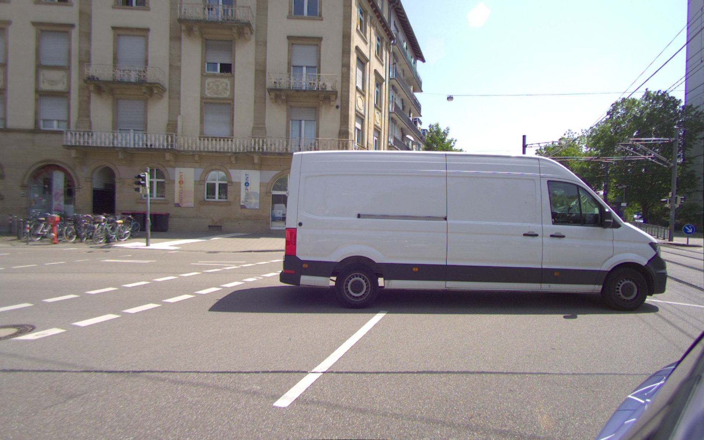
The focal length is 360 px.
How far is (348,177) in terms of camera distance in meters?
6.02

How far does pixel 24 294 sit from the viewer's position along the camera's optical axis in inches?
259

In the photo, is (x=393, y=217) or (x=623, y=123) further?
(x=623, y=123)

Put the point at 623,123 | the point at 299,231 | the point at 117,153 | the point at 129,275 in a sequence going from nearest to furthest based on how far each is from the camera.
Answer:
the point at 299,231 → the point at 129,275 → the point at 117,153 → the point at 623,123

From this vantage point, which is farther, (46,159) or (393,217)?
(46,159)

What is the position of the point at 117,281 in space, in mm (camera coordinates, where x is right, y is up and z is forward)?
(-4968, -1368, 7876)

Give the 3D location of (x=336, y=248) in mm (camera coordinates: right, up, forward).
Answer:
(-183, -504, 5902)

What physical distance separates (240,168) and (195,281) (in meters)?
14.5

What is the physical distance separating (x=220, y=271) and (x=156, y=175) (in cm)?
1993

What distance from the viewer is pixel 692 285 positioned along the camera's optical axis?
26.3 feet

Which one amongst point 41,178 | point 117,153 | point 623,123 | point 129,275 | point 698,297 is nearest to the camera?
point 698,297

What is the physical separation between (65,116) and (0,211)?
6358 mm

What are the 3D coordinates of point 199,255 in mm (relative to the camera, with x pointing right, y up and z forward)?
(-5575, -1417, 13700)

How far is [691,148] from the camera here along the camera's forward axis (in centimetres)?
6155

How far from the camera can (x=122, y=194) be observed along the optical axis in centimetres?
2120

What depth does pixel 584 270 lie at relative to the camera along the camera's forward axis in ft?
19.4

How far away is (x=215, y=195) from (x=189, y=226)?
90.4 inches

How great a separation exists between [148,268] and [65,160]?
16.3 metres

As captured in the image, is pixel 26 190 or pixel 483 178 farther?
pixel 26 190

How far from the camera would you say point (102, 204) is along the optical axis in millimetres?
22382

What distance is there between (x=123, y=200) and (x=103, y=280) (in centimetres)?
1550

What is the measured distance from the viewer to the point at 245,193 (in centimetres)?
2159

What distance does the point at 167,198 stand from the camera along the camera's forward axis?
21335mm
